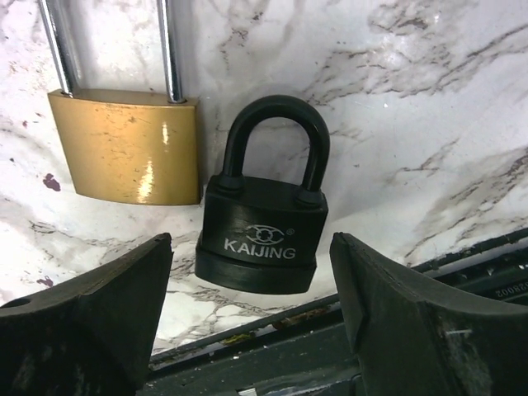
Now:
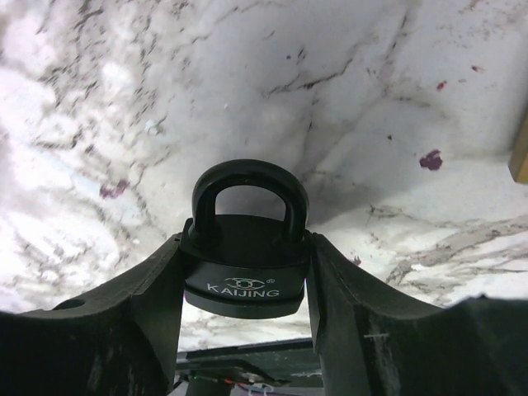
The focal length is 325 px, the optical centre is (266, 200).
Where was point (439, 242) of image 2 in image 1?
[100, 260]
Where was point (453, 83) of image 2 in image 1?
[31, 123]
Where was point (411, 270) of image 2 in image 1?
hidden
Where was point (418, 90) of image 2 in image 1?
[11, 125]
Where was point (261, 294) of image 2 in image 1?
moved
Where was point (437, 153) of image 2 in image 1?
[51, 176]
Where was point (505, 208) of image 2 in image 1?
[124, 228]
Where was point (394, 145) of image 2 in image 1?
[19, 167]
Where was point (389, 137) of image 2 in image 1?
[12, 159]
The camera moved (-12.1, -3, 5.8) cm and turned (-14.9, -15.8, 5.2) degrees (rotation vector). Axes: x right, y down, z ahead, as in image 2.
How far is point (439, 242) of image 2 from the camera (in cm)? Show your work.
Same point in image 1: (100, 260)
Lens distortion: small
With the camera's turn undone = (100, 260) rotated by (14.9, 15.8, -5.2) degrees = (205, 182)
Disparity in x = 205 - 439 = -234 px
Pixels from centre = 205 - 266 = -61 px
Depth = (focal length * move right - pixels from centre * move ahead) / disparity = (325 * (-12.1) - (-61) * 5.8) / (-234) = (-3932.5 - (-353.8)) / (-234) = -3578.7 / (-234) = 15.3 cm
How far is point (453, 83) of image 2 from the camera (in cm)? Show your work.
Same point in image 1: (31, 123)
Lens distortion: small
With the camera's turn undone = (31, 123) rotated by (14.9, 15.8, -5.2) degrees = (125, 62)
Disparity in x = 125 - 453 = -328 px
Pixels from centre = 125 - 266 = -141 px
Depth = (focal length * move right - pixels from centre * move ahead) / disparity = (325 * (-12.1) - (-141) * 5.8) / (-328) = (-3932.5 - (-817.8)) / (-328) = -3114.7 / (-328) = 9.5 cm
